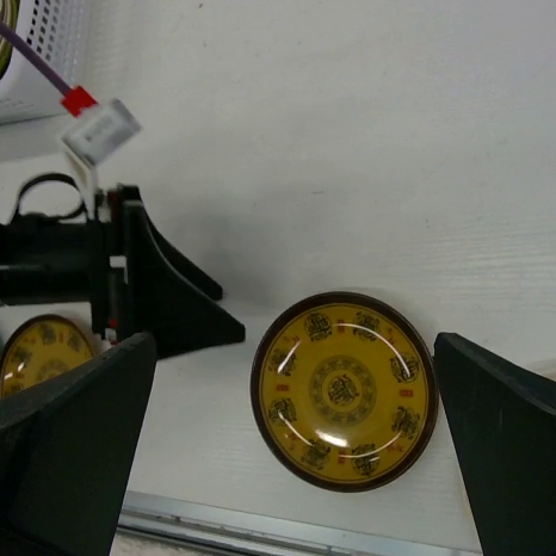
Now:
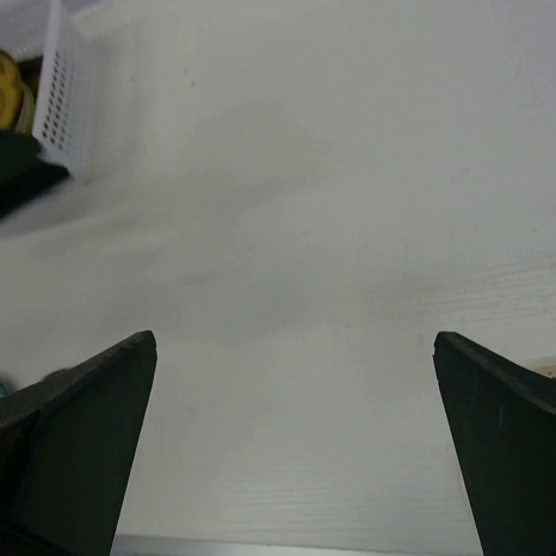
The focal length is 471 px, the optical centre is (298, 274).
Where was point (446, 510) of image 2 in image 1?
[440, 501]
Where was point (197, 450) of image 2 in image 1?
[186, 412]
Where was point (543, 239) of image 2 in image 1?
out of view
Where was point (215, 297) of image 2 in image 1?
[213, 254]
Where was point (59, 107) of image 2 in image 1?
[44, 20]
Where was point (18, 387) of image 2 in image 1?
[0, 326]
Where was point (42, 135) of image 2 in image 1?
[24, 51]
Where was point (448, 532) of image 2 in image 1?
[439, 523]
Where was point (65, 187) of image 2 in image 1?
[51, 112]
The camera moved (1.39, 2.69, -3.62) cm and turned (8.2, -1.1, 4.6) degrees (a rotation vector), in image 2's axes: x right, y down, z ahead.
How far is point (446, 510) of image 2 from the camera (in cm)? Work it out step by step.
Match in image 1: (440, 501)
Lens distortion: small
Without the rotation = (440, 501) rotated by (-8.2, 1.1, -4.6) degrees = (485, 579)
Shift in y = 579 − 510 = 69 px
Pixels from centre = 579 − 274 = 305 px
Depth = (focal length × move down − pixels from centre × move ahead) ÷ shift = (471 × 2.69 − 305 × (-3.62)) ÷ 69 = (1266.99 − (-1104.1)) ÷ 69 = 2371.09 ÷ 69 = 34.4 cm
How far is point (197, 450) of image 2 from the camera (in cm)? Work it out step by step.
Match in image 1: (186, 412)
Lens distortion: small
Without the rotation = (186, 412) rotated by (-8.2, 1.1, -4.6) degrees = (204, 497)
Shift in y = 497 − 450 = 47 px
Pixels from centre = 497 − 274 = 223 px
Depth = (focal length × move down − pixels from centre × move ahead) ÷ shift = (471 × 2.69 − 223 × (-3.62)) ÷ 47 = (1266.99 − (-807.26)) ÷ 47 = 2074.25 ÷ 47 = 44.1 cm
